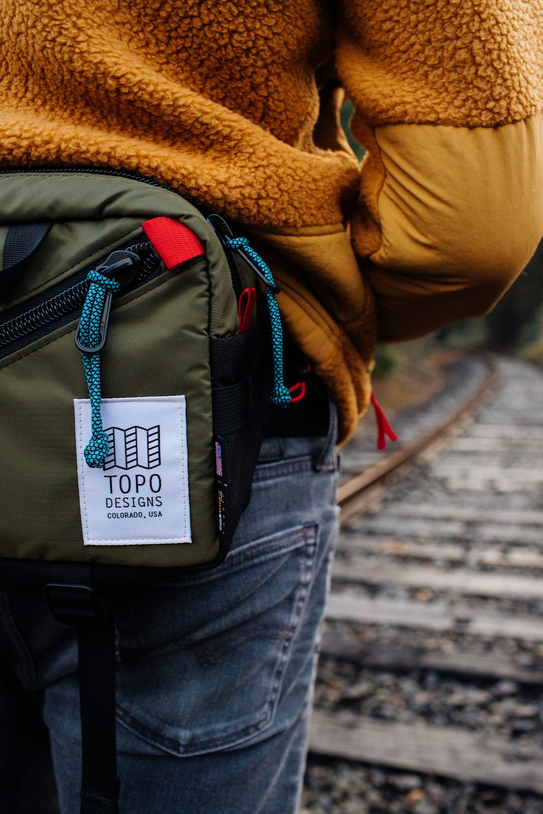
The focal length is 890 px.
Determine the physical width of the teal cord zipper pull at <98, 339>. Report lengths in inches. approx. 0.6 in
Determine the physical width of the orange cordura tag at <172, 241>. Report lengths in inches. approx. 0.9 in
The teal cord zipper pull at <98, 339> — real length, in inches? approx. 4.6 in
As seen in the photo, which lies farther from the camera: the teal cord zipper pull at <98, 339> or the belt loop at <328, 438>? the belt loop
Sanity check: how long is the belt loop at <328, 438> really, in inches? approx. 1.9 in
In this picture, how far from the camera is the strap buckle at <76, 604>, in inches? approx. 20.3 in
